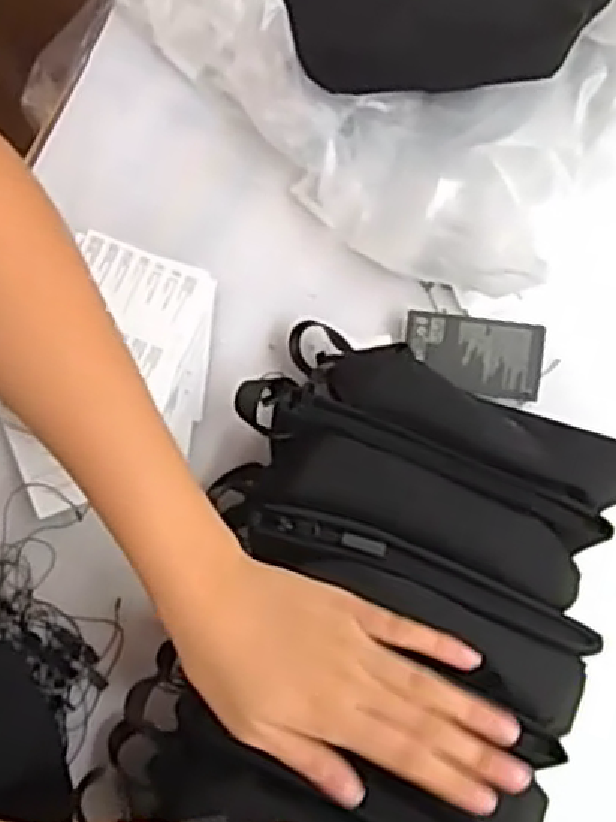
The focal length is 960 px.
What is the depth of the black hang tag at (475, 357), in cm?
61.4
